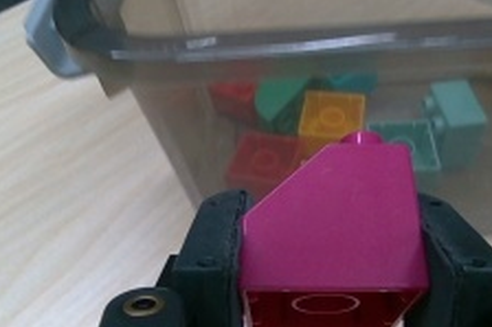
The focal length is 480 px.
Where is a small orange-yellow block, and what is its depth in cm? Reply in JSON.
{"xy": [334, 110], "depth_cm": 14.9}
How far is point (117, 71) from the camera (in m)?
0.13
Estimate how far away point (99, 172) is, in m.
0.27
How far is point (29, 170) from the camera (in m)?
0.28
